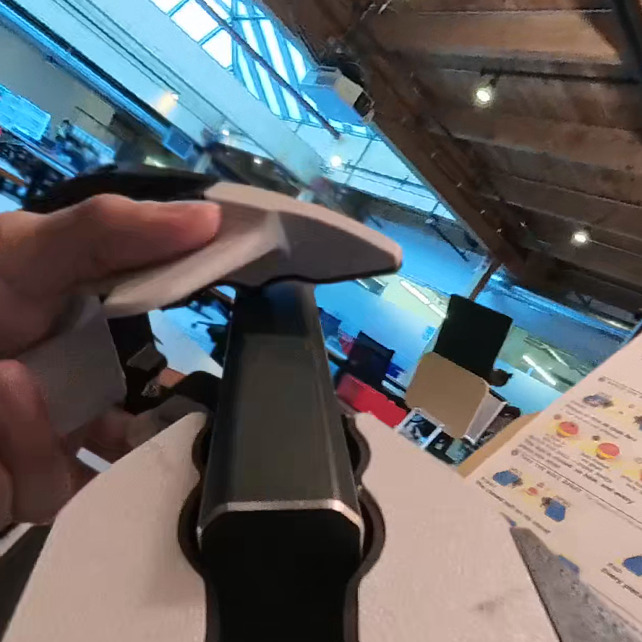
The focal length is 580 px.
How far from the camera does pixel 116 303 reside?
13.2 cm

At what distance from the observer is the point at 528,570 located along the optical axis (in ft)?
0.266

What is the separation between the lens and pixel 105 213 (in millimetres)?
156

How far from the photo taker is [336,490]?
3.16 inches

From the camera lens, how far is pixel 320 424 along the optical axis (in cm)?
9.7
